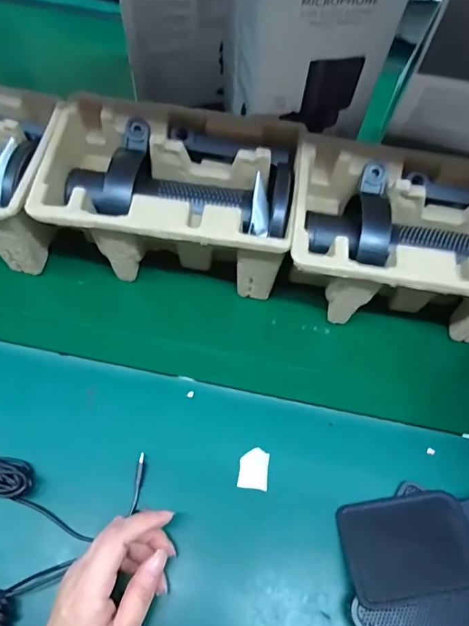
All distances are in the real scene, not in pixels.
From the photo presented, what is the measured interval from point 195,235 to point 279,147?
5.23 inches

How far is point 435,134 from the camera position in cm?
43.0

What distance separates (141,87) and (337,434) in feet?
1.522

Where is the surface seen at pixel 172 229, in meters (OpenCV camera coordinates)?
(-0.051, -0.067, 0.391)

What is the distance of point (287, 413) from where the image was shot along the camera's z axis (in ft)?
1.377

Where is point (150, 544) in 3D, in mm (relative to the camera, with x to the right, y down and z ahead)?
(-63, 174, 337)

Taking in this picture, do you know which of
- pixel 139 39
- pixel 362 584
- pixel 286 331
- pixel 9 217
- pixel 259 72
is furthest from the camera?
pixel 139 39

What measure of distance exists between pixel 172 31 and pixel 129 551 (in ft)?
1.691

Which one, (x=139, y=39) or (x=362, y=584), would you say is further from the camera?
(x=139, y=39)

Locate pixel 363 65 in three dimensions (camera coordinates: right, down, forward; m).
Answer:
(0.114, -0.217, 0.435)

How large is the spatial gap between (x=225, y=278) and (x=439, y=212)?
0.705 ft

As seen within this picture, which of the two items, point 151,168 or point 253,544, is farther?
point 151,168

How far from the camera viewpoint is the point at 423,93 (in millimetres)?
374

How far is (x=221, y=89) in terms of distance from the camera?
1.976 ft

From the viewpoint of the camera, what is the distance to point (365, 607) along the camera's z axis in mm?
331

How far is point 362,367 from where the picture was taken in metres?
0.479

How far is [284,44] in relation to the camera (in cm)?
40.9

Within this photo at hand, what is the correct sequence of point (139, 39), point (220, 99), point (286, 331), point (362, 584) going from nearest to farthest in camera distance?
point (362, 584)
point (286, 331)
point (139, 39)
point (220, 99)

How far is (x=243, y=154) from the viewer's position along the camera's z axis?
0.440m

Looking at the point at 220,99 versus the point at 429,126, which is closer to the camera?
the point at 429,126

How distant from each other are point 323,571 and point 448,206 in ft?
1.131

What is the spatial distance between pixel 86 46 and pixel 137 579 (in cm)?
231.0

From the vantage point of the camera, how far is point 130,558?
0.338m
